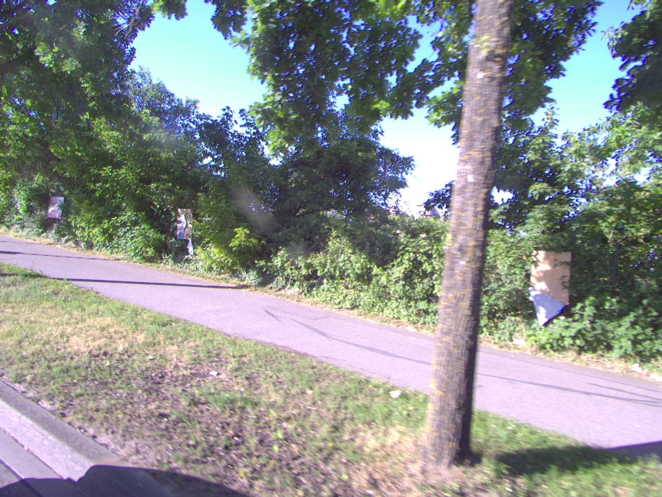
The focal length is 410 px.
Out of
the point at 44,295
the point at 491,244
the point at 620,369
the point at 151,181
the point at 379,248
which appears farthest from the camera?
the point at 151,181

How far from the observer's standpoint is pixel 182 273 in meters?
11.5

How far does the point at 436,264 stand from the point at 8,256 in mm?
11633

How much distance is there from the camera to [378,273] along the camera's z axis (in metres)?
8.61

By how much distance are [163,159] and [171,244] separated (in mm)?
2720

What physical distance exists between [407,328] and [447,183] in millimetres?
3742

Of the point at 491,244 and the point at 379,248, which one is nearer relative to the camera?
the point at 491,244

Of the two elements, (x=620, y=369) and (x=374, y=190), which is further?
(x=374, y=190)

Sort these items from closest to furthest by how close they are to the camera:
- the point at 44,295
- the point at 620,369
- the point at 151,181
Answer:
the point at 620,369, the point at 44,295, the point at 151,181

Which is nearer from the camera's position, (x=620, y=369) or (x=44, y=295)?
(x=620, y=369)

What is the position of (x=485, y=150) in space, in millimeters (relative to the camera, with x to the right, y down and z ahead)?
(984, -592, 2571)

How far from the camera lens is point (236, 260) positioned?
10562 millimetres

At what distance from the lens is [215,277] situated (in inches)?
436

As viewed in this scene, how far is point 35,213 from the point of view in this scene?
17929 mm

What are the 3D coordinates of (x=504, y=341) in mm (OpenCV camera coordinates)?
(3073, 1570, 7064)

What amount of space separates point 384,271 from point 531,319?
9.76 feet

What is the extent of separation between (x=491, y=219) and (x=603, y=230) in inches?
278

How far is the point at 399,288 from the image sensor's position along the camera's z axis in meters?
8.05

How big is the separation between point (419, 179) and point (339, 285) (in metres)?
4.41

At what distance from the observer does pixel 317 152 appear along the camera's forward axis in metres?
5.35

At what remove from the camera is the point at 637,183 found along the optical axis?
23.8 ft

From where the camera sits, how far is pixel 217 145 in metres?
12.1

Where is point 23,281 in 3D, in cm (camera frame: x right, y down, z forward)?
(-602, 63, 821)
